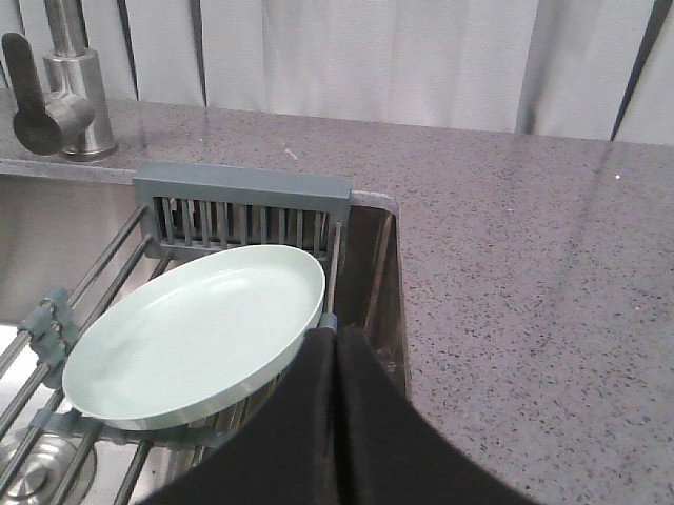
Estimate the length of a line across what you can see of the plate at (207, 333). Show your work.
True size ≈ 17.5 cm
Edge pixels: (71, 402), (323, 276)
Apparent size = √((323 − 71)² + (402 − 276)²) = 282 px
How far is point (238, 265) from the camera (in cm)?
43.9
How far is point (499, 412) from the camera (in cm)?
27.1
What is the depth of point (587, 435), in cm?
26.0
